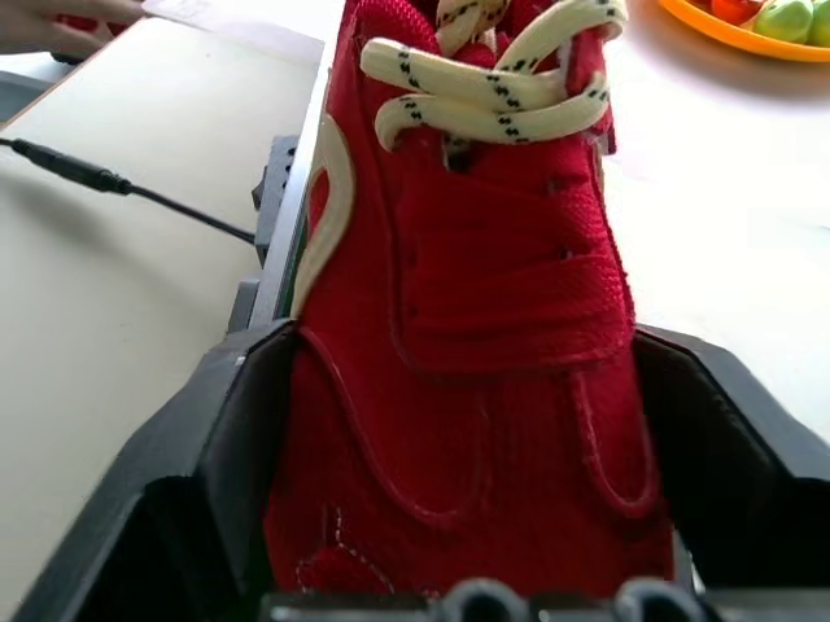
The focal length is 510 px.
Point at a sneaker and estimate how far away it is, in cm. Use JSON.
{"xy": [468, 434], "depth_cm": 7.5}
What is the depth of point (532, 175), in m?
0.078
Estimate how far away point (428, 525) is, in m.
0.073
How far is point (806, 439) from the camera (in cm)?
6.2
